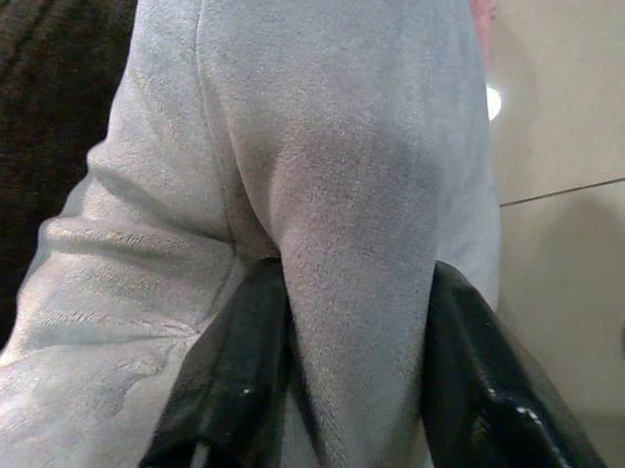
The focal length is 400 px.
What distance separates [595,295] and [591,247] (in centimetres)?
5.3

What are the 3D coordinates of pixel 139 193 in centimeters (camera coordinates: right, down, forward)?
(-4.4, -1.1, 10.0)

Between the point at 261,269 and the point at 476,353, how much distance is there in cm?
4.3

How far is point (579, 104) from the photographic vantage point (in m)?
0.47

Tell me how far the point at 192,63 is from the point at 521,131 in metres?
0.48

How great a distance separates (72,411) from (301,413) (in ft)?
0.15

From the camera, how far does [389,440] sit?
0.07 meters

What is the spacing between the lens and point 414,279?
74 mm

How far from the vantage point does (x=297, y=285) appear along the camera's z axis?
2.85 inches

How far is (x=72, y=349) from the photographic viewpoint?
0.301 feet

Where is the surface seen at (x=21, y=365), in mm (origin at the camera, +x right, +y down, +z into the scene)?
(-66, 29, 90)

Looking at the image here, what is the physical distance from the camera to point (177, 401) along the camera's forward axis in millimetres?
60

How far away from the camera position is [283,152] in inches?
3.05

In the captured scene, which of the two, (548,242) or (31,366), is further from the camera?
(548,242)

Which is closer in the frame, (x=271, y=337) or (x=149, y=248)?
(x=271, y=337)

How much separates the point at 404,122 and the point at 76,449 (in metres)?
0.09

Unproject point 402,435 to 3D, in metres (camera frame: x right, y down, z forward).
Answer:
(0.016, 0.037, 0.074)

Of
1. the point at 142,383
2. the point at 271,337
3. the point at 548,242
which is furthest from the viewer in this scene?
the point at 548,242

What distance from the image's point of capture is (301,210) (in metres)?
0.07

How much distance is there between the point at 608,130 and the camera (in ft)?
1.51

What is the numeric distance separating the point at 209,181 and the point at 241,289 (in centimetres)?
3.4

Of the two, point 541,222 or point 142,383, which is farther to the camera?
point 541,222

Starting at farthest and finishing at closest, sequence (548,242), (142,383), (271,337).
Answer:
(548,242) > (142,383) > (271,337)
